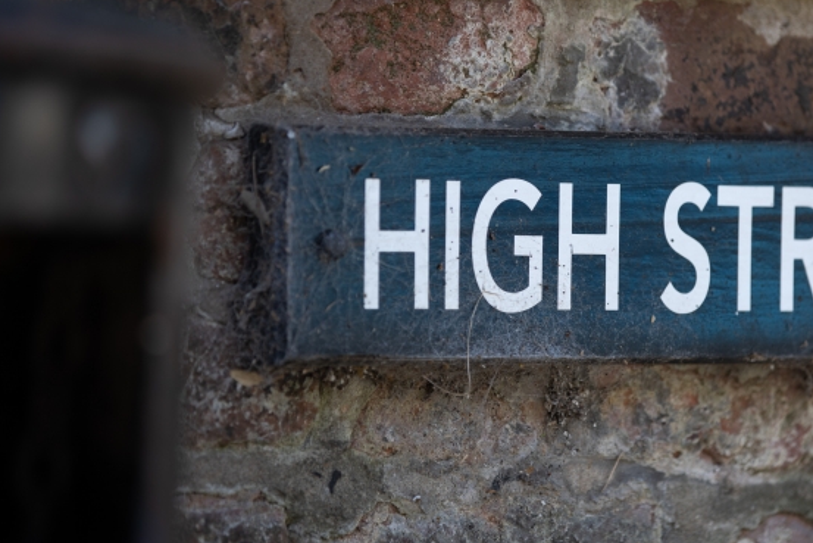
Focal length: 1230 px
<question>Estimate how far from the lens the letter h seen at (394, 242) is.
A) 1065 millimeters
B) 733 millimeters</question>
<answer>B</answer>
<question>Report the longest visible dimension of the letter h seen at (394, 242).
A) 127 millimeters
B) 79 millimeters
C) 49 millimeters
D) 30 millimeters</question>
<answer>B</answer>
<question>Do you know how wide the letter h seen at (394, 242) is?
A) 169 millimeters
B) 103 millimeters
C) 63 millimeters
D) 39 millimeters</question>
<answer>D</answer>
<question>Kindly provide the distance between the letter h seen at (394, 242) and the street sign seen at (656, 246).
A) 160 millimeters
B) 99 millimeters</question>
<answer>A</answer>
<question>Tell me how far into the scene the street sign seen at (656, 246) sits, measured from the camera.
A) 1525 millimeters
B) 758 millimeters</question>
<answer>B</answer>
